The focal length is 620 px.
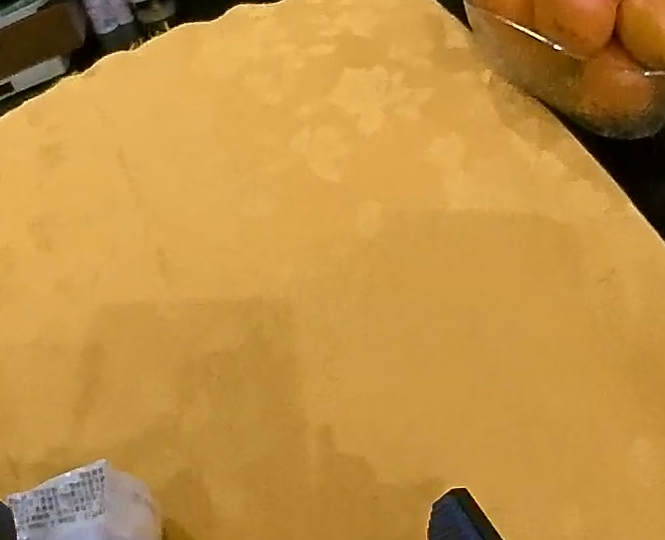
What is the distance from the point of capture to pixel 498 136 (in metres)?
0.339

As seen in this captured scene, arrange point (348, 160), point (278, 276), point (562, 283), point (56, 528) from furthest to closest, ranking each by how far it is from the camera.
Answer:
point (348, 160) > point (278, 276) > point (562, 283) > point (56, 528)

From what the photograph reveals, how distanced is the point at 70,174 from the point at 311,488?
11.24 inches

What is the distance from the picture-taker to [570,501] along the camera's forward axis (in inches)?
7.58

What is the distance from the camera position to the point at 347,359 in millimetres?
250

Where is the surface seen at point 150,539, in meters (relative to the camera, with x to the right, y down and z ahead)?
(-0.055, 0.083, 0.172)

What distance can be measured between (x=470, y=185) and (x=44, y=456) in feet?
0.802

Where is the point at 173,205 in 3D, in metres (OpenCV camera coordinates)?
(-0.090, -0.038, 0.344)

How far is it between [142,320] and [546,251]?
19.3 centimetres

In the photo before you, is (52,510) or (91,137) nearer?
(52,510)

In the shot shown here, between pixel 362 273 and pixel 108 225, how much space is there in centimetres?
15.6

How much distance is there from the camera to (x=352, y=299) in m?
0.272

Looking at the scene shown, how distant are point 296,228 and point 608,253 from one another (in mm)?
154

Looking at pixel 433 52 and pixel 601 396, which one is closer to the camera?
pixel 601 396

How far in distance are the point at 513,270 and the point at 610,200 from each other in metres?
0.069

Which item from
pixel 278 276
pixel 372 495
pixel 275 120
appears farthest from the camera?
pixel 275 120

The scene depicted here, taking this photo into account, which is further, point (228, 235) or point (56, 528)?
point (228, 235)

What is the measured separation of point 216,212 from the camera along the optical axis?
332 millimetres

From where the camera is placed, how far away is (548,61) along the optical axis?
314 mm

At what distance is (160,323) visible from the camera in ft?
0.914

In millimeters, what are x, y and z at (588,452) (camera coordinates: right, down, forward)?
(95, 62, 204)

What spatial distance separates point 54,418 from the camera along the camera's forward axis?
24.7 cm

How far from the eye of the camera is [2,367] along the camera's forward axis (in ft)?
0.893
